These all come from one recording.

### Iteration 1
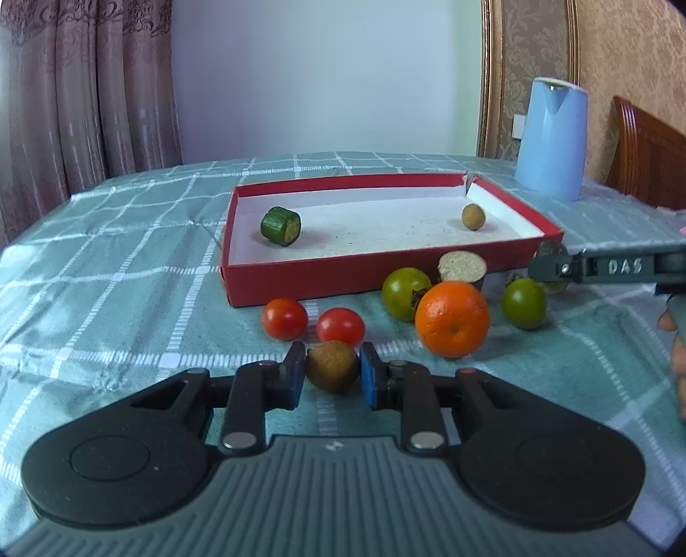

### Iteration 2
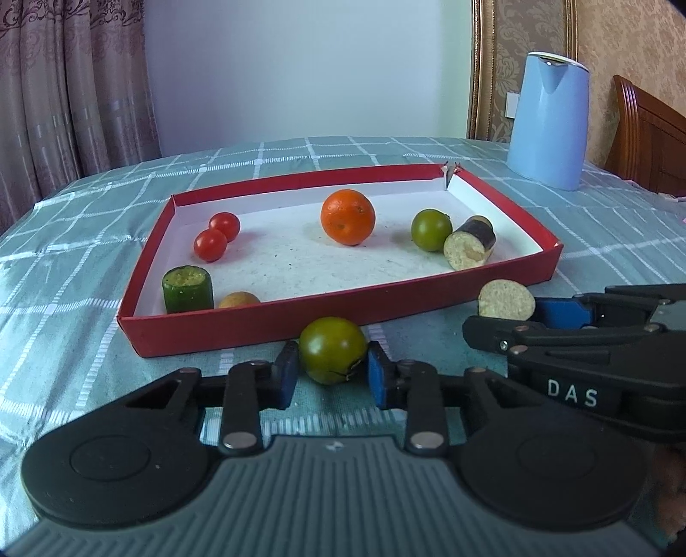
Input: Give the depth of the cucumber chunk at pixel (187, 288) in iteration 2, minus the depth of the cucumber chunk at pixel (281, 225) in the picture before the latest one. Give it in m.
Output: -0.100 metres
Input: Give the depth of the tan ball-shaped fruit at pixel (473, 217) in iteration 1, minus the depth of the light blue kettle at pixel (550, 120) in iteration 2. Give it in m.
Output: -0.070 metres
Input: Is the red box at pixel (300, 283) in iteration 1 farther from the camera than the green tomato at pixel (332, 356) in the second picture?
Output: Yep
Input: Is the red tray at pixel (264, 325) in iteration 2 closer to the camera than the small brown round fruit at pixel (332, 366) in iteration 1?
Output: Nope
